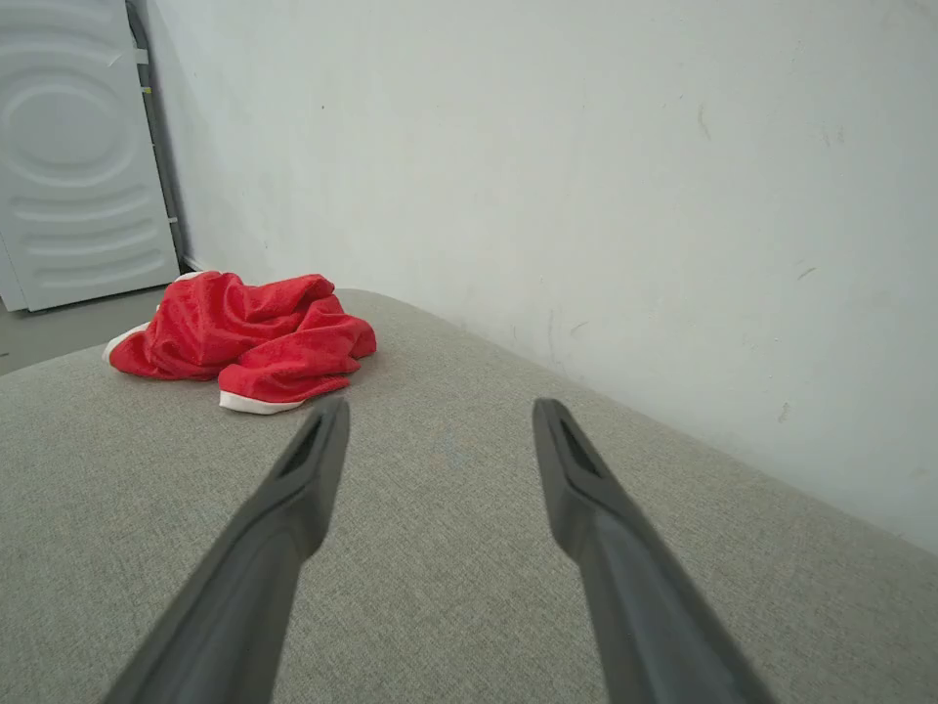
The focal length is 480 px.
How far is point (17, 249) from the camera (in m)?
1.270
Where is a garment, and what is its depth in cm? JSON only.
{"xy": [270, 335], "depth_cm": 38.7}
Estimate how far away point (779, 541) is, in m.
0.280
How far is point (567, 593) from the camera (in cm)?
23.3
